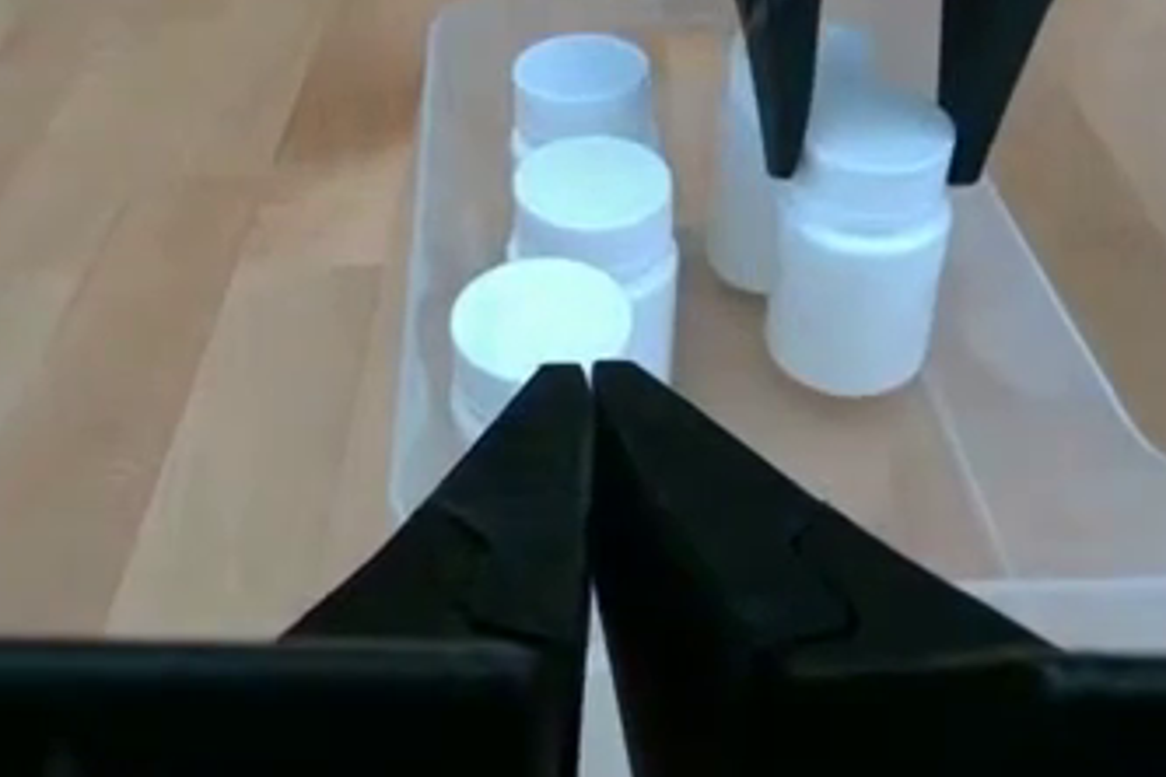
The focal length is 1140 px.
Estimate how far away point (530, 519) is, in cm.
7.3
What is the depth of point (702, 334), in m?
0.323
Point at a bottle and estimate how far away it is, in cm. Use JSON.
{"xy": [866, 218], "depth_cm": 25.2}
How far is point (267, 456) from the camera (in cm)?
29.7
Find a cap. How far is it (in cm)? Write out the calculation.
Position in the image: (593, 183)
Endpoints: (516, 206), (670, 206)
Apparent size = 670 − 516 = 154 px
Physical size ≈ 3.4 cm
Distance from the camera = focal length × physical size / apparent size = 1140 × 3.4 / 154 = 25.2 cm
